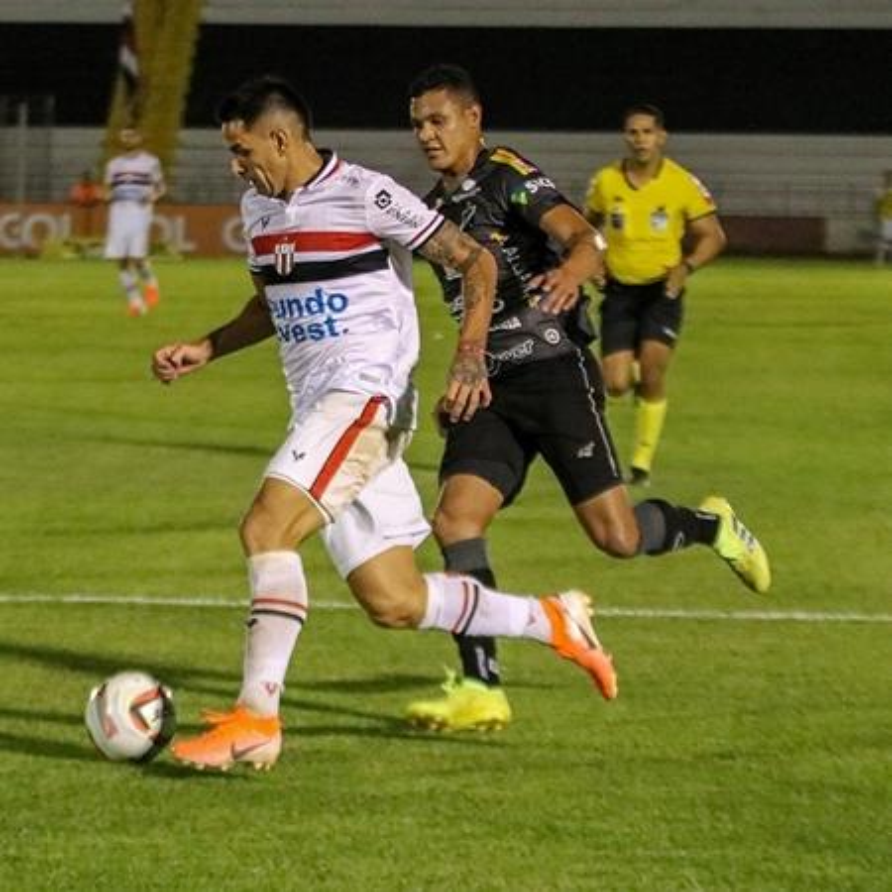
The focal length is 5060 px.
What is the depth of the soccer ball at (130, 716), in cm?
1472.7
